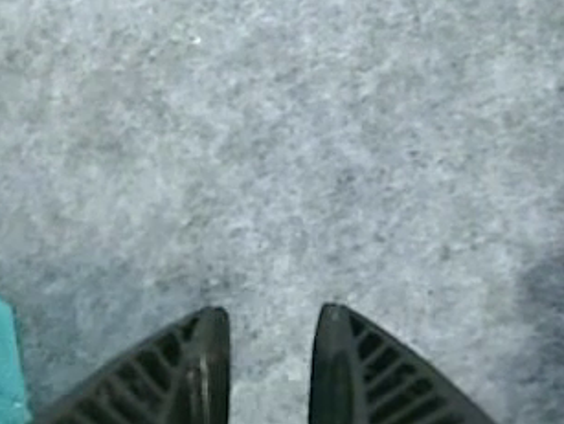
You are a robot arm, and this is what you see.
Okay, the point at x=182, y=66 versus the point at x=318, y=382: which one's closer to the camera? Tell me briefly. The point at x=318, y=382 is closer to the camera.
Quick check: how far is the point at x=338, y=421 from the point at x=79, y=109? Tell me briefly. Looks like 0.091 m.
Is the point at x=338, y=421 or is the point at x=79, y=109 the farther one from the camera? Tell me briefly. The point at x=79, y=109, by depth.
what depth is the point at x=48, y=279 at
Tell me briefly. About 0.173 m.
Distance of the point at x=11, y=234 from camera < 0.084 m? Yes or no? no
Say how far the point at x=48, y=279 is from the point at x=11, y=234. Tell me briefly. Roughly 0.012 m in a straight line.
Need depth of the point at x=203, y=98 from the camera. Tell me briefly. I'd estimate 0.167 m.
